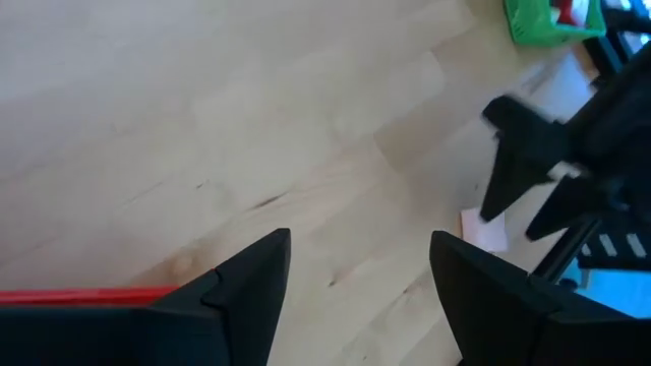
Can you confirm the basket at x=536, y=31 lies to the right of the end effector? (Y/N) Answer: Y.
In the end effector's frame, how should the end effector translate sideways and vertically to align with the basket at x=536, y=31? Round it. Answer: 10 inches right; 4 inches up.
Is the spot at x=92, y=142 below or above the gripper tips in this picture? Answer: Above.
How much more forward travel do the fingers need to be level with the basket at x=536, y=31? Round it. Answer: Approx. 14 inches.
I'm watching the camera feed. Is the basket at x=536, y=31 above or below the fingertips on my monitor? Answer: Above.
